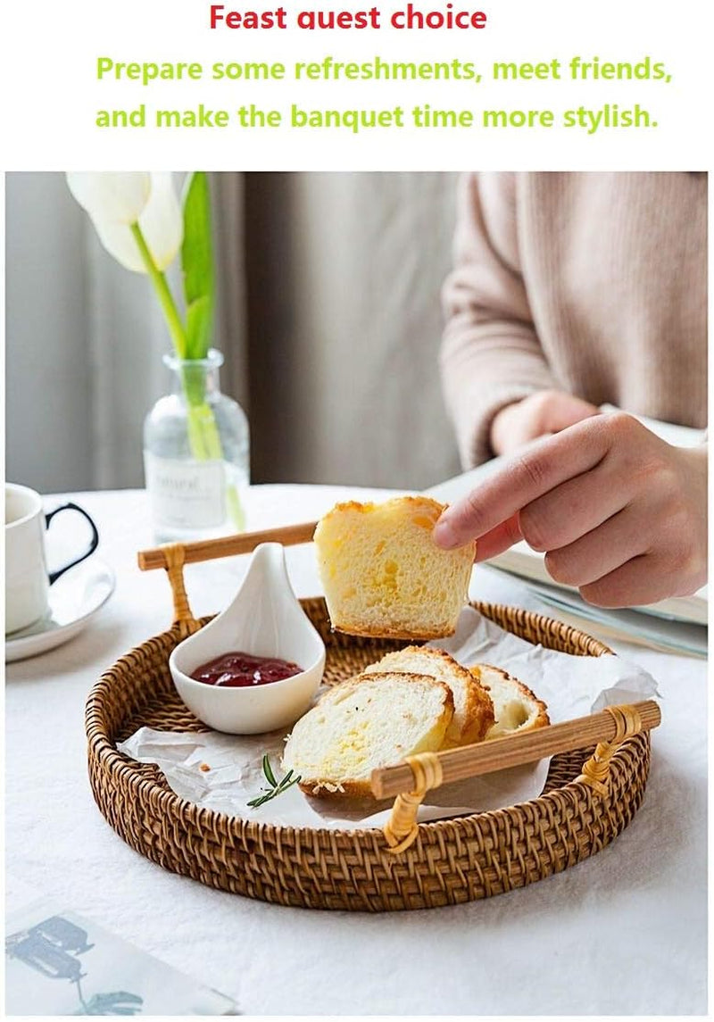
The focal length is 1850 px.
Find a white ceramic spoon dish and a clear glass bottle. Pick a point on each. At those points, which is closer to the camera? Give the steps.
White ceramic spoon dish: pixel (256, 636), depth: about 102.2 cm
Clear glass bottle: pixel (195, 455), depth: about 122.4 cm
Depths: 102.2 < 122.4
Closer: white ceramic spoon dish
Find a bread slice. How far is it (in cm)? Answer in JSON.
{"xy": [367, 730], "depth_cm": 90.2}
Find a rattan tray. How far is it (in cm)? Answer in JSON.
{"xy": [347, 851], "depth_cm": 81.5}
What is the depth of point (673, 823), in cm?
88.4
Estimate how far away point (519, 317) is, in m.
1.61
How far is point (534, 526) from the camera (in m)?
0.92
